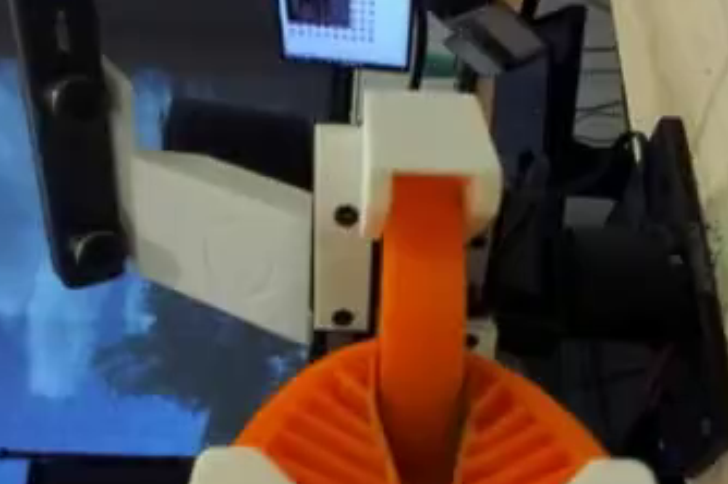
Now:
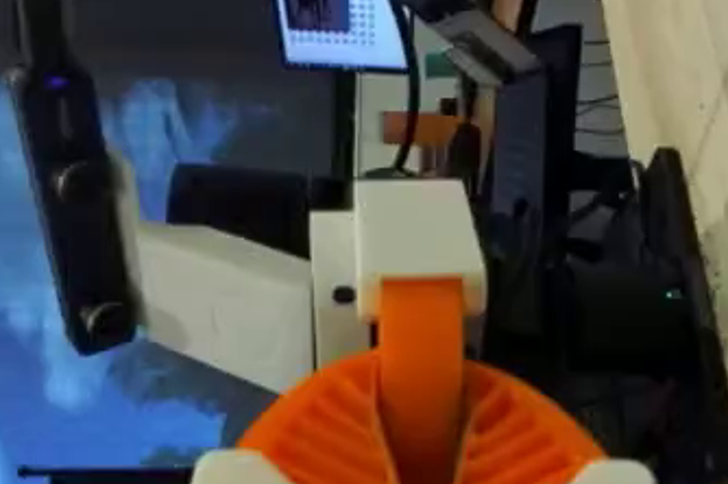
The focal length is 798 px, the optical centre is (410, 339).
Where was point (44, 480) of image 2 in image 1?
[23, 464]
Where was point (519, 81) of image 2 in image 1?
[520, 67]
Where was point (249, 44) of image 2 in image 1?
[248, 37]
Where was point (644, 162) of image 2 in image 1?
[646, 133]
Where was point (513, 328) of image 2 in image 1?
[513, 284]
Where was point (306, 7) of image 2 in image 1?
[307, 1]
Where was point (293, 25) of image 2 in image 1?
[292, 18]
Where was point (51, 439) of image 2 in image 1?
[32, 424]
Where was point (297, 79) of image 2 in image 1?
[294, 76]
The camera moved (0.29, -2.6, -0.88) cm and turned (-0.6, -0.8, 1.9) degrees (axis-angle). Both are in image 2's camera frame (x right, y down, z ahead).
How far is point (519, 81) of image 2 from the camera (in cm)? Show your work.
Match in image 1: (520, 67)
Lens distortion: small
Corrected for the turn = (520, 67) rotated by (0.6, 0.8, -1.9) degrees = (523, 53)
Parallax in y = 53 - 81 = -28 px
Pixels from centre = 53 - 339 = -286 px
Depth = (focal length * move down - pixels from centre * move ahead) / parallax = (798 * (-2.6) - (-286) * (-0.88)) / (-28) = (-2074.8 - 251.68) / (-28) = -2326.48 / (-28) = 83.1 cm
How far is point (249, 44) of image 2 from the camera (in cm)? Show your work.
Match in image 1: (248, 37)
Lens distortion: small
Corrected for the turn = (248, 37) rotated by (0.6, 0.8, -1.9) degrees = (249, 34)
Parallax in y = 34 - 44 = -10 px
Pixels from centre = 34 - 339 = -305 px
Depth = (focal length * move down - pixels from centre * move ahead) / parallax = (798 * (-2.6) - (-305) * (-0.88)) / (-10) = (-2074.8 - 268.4) / (-10) = -2343.2 / (-10) = 234.3 cm
